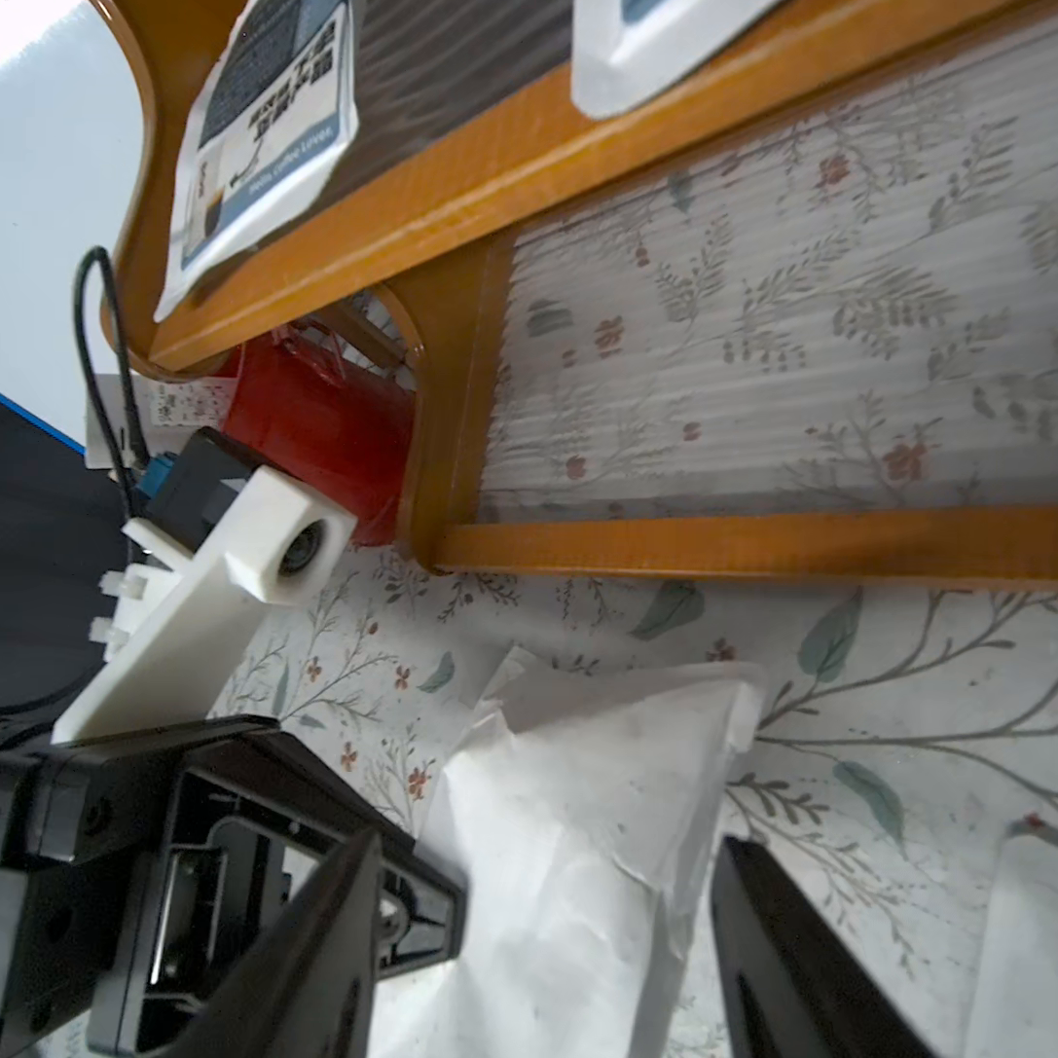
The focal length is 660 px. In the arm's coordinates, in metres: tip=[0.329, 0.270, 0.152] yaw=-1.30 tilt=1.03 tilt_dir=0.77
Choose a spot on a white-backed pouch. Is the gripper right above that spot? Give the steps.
White-backed pouch: pixel (268, 135)
Going straight down, the gripper lands at: (713, 855)
Gap right in the image ≈ -0.075 m
Gap up in the image ≈ 0.162 m
Image right, in the arm's axes = (cos(yaw), sin(yaw)) = (cos(-1.30), sin(-1.30)) = (0.267, -0.964)
Image up, in the arm's axes = (-sin(yaw), cos(yaw)) = (0.964, 0.267)
Move = gap right × image right + gap up × image up = -0.075 × (0.267, -0.964) + 0.162 × (0.964, 0.267) = (0.136, 0.116) m
Goal = tip + move = (0.329, 0.270) + (0.136, 0.116) = (0.465, 0.386) m
Distance to move = √(0.136² + 0.116²) = 0.179 m
Lined up (within 0.02 m)? 0.179 ≥ 0.02, so no
